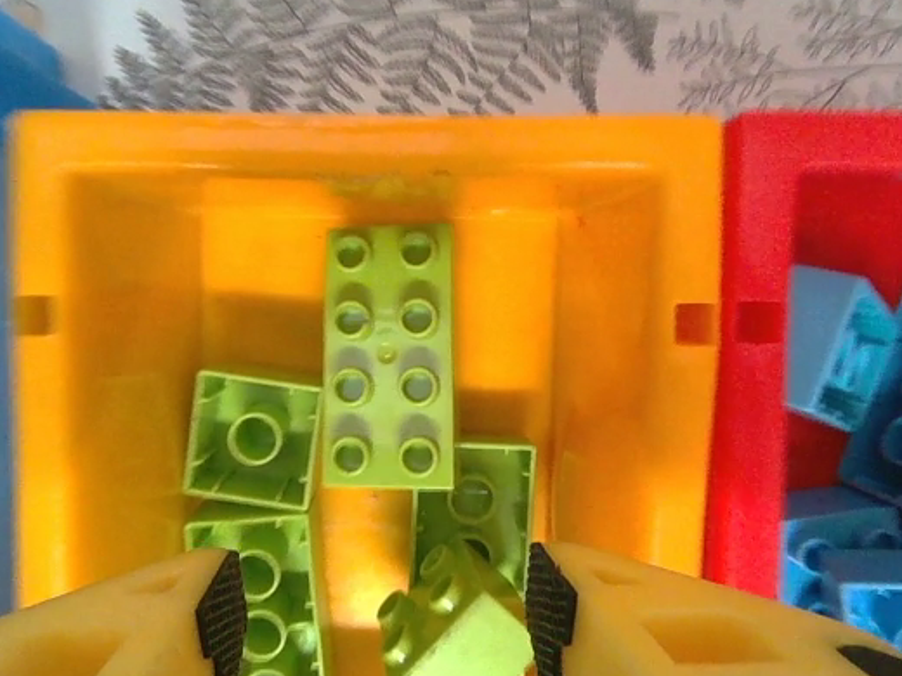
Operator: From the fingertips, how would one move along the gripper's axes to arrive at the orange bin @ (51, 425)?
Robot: left by 57 mm, then up by 6 mm, then forward by 29 mm
